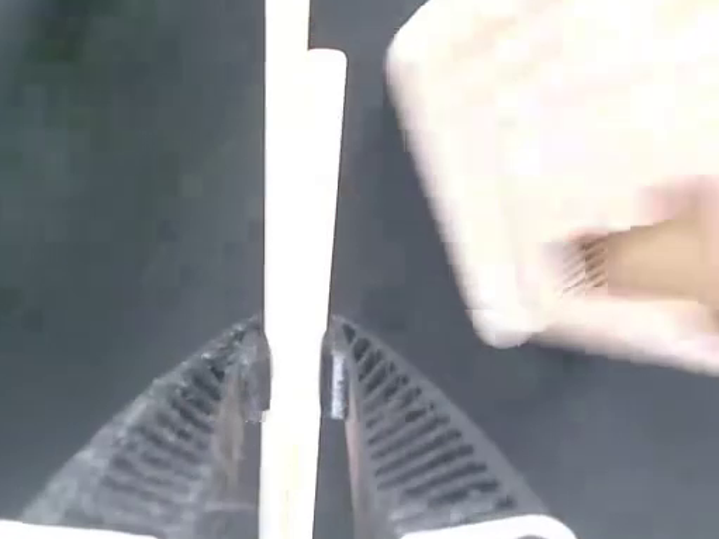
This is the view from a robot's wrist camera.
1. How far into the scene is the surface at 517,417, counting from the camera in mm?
288 millimeters
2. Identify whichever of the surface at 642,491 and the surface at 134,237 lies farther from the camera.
the surface at 642,491
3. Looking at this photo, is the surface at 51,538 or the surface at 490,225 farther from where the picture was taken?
the surface at 490,225
